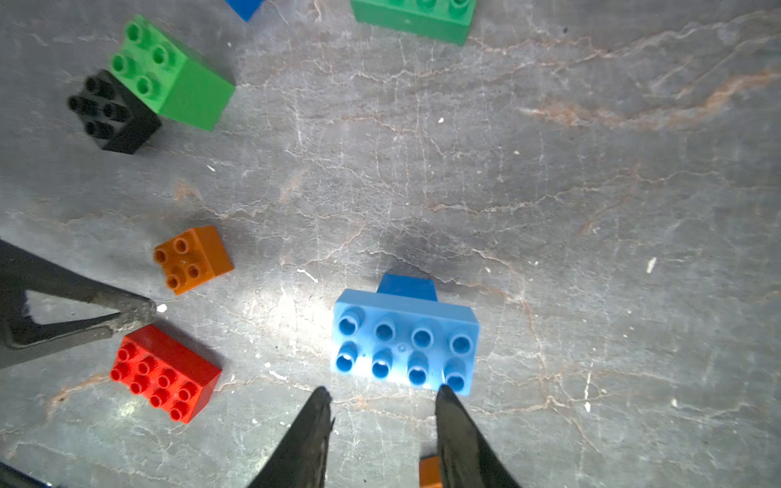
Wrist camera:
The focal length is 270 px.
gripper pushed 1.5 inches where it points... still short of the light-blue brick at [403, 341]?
no

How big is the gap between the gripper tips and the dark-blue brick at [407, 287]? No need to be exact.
7 centimetres

